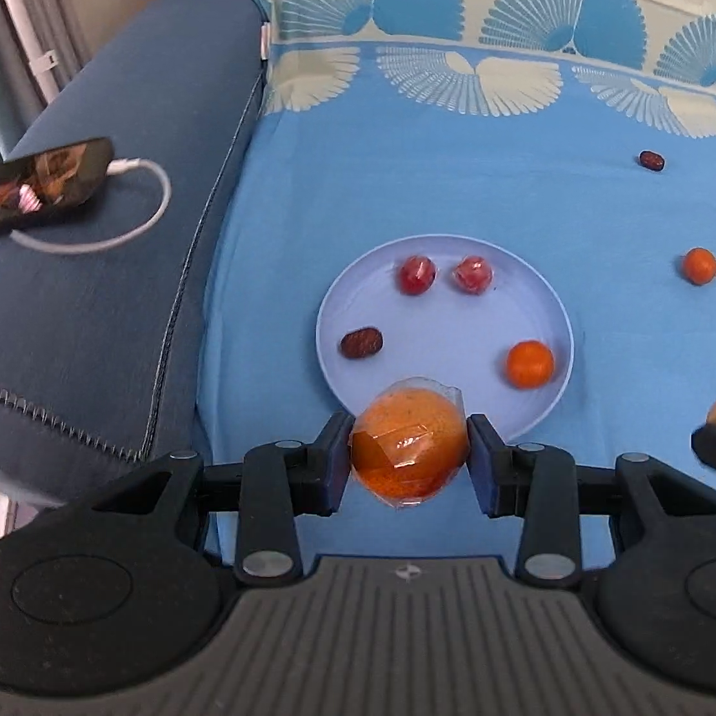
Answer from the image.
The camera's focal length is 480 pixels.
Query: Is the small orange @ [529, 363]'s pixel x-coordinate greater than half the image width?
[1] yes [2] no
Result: 1
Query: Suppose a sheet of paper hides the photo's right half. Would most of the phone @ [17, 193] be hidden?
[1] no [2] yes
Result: 1
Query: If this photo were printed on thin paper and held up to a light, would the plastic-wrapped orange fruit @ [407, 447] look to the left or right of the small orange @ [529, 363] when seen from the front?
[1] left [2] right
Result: 1
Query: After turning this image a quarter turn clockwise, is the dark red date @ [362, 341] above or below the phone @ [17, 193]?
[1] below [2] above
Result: 1
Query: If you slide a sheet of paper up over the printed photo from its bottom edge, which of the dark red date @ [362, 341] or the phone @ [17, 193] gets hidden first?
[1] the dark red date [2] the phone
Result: 1
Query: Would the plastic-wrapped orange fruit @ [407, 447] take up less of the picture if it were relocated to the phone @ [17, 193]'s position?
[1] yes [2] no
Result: 1
